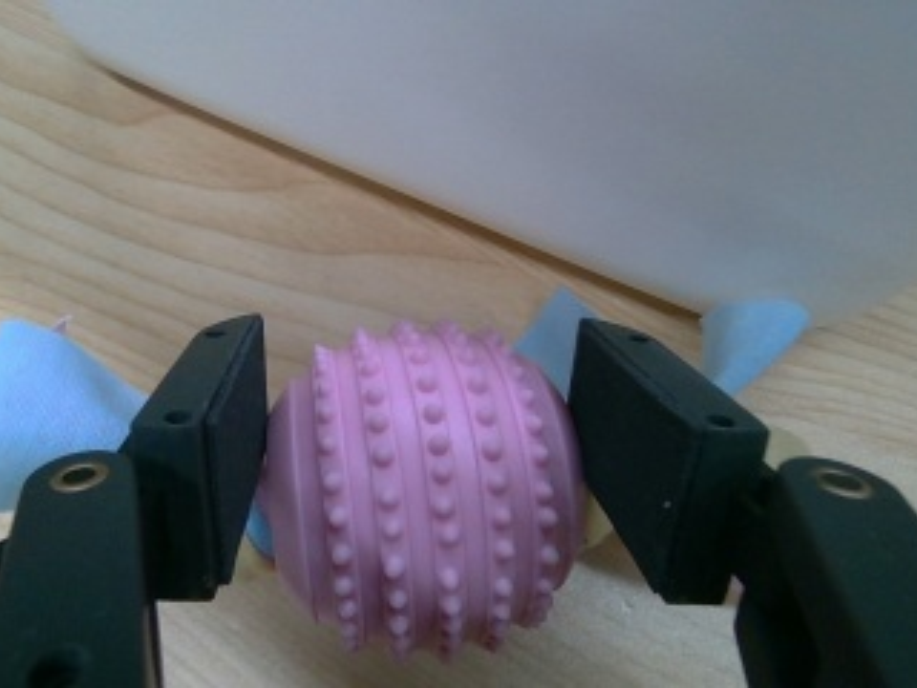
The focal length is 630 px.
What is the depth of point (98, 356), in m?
0.154
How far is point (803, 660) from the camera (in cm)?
6.2
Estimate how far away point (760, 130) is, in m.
0.101
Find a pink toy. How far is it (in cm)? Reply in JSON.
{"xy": [422, 488], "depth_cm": 8.5}
